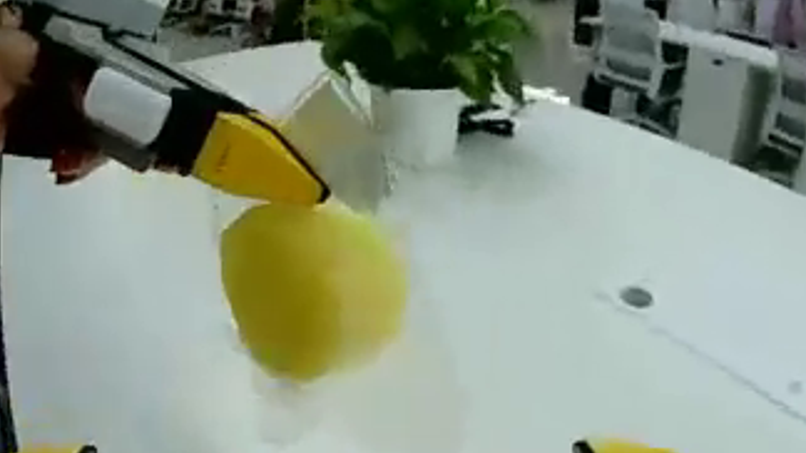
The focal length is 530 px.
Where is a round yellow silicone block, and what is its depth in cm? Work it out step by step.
Pixel: (312, 277)
Edge pixels: (227, 292), (406, 292)
Apparent size = 406 - 227 = 179 px
Real size ≈ 7.4 cm
Distance = focal length · real size / apparent size = 530 · 7.4 / 179 = 21.9 cm
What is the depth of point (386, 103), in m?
0.793
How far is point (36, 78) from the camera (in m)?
0.196
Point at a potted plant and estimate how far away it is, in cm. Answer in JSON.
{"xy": [426, 36], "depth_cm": 71.9}
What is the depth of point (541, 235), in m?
0.638
